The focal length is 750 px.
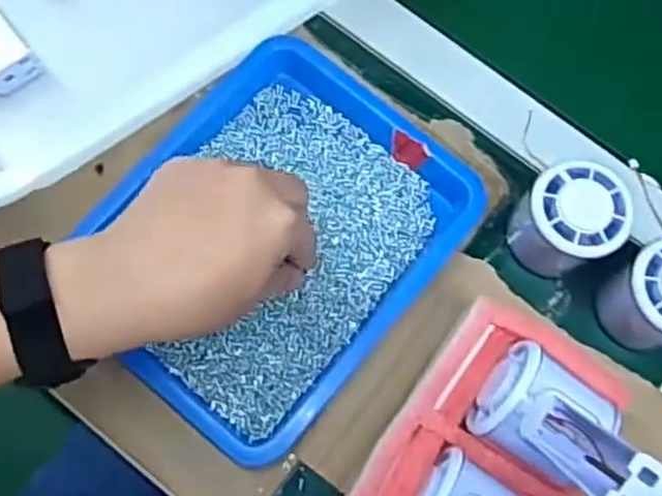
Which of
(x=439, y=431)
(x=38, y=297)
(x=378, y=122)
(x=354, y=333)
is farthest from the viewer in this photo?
(x=378, y=122)

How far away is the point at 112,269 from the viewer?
0.33 m

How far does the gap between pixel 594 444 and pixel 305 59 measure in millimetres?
284

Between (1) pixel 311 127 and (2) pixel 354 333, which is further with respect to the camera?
(1) pixel 311 127

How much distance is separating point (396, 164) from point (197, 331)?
0.19 m

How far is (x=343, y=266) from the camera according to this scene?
448 mm

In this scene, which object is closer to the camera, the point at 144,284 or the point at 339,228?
the point at 144,284

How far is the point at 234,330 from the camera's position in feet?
1.42

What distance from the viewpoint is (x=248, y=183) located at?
0.36 meters

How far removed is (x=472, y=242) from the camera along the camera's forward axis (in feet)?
1.58

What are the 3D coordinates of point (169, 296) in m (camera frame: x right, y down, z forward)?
(-0.073, 0.022, 0.333)

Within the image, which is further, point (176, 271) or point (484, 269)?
point (484, 269)

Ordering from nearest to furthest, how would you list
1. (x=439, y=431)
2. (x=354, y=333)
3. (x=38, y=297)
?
(x=38, y=297)
(x=439, y=431)
(x=354, y=333)

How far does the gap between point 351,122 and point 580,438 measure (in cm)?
23.5

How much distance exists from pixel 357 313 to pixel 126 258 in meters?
0.15

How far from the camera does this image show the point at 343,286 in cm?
44.2

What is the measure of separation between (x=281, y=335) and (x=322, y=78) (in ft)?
0.55

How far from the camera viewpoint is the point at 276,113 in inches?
18.89

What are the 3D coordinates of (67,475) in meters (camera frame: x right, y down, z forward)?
(-0.202, 0.175, 0.568)

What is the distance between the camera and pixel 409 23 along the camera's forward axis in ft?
1.68

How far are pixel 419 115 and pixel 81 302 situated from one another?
0.27 meters

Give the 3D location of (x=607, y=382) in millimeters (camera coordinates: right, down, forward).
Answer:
(147, 72, 402)

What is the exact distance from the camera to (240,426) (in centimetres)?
41.3
